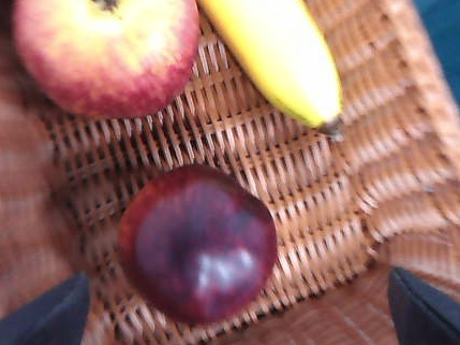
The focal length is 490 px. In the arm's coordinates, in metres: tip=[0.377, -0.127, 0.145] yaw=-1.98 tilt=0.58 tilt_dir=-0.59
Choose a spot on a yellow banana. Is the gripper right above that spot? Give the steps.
Yellow banana: at (249, 5)
Spot straight below the gripper: (228, 281)
Offset right in the picture ~ 0.011 m
Offset up in the picture ~ 0.114 m
Picture right, in the arm's axes = (cos(yaw), sin(yaw)) = (cos(-1.98), sin(-1.98)) = (-0.398, -0.917)
Picture up, in the arm's axes = (-sin(yaw), cos(yaw)) = (0.917, -0.398)
Move = offset right * picture right + offset up * picture up = 0.011 * (-0.398, -0.917) + 0.114 * (0.917, -0.398) = (0.100, -0.055) m
New position = tip + move = (0.377, -0.127) + (0.100, -0.055) = (0.477, -0.182) m
Distance to move = sqrt(0.100**2 + (-0.055)**2) = 0.114 m
Lined up (within 0.02 m)? 0.114 >= 0.02, so no
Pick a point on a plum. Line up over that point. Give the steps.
Plum: at (197, 243)
Spot straight below the gripper: (228, 281)
Offset right in the picture ~ -0.011 m
Offset up in the picture ~ 0.013 m
Picture right, in the arm's axes = (cos(yaw), sin(yaw)) = (cos(-1.98), sin(-1.98)) = (-0.398, -0.917)
Picture up, in the arm's axes = (-sin(yaw), cos(yaw)) = (0.917, -0.398)
Move = offset right * picture right + offset up * picture up = -0.011 * (-0.398, -0.917) + 0.013 * (0.917, -0.398) = (0.016, 0.005) m
New position = tip + move = (0.377, -0.127) + (0.016, 0.005) = (0.393, -0.122) m
Distance to move = sqrt(0.016**2 + 0.005**2) = 0.017 m
Lined up already (within 0.02 m)? 0.017 < 0.02, so yes
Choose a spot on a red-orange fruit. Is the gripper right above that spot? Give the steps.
Red-orange fruit: at (105, 23)
Spot straight below the gripper: (228, 281)
Offset right in the picture ~ -0.044 m
Offset up in the picture ~ 0.089 m
Picture right, in the arm's axes = (cos(yaw), sin(yaw)) = (cos(-1.98), sin(-1.98)) = (-0.398, -0.917)
Picture up, in the arm's axes = (-sin(yaw), cos(yaw)) = (0.917, -0.398)
Move = offset right * picture right + offset up * picture up = -0.044 * (-0.398, -0.917) + 0.089 * (0.917, -0.398) = (0.099, 0.005) m
New position = tip + move = (0.377, -0.127) + (0.099, 0.005) = (0.476, -0.122) m
Distance to move = sqrt(0.099**2 + 0.005**2) = 0.099 m
Lined up (within 0.02 m)? 0.099 >= 0.02, so no
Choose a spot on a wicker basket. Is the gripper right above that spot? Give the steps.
Wicker basket: at (394, 210)
Spot straight below the gripper: (228, 281)
Offset right in the picture ~ 0.081 m
Offset up in the picture ~ 0.031 m
Picture right, in the arm's axes = (cos(yaw), sin(yaw)) = (cos(-1.98), sin(-1.98)) = (-0.398, -0.917)
Picture up, in the arm's axes = (-sin(yaw), cos(yaw)) = (0.917, -0.398)
Move = offset right * picture right + offset up * picture up = 0.081 * (-0.398, -0.917) + 0.031 * (0.917, -0.398) = (-0.004, -0.087) m
New position = tip + move = (0.377, -0.127) + (-0.004, -0.087) = (0.373, -0.214) m
Distance to move = sqrt((-0.004)**2 + (-0.087)**2) = 0.087 m
Lined up (within 0.02 m)? 0.087 >= 0.02, so no
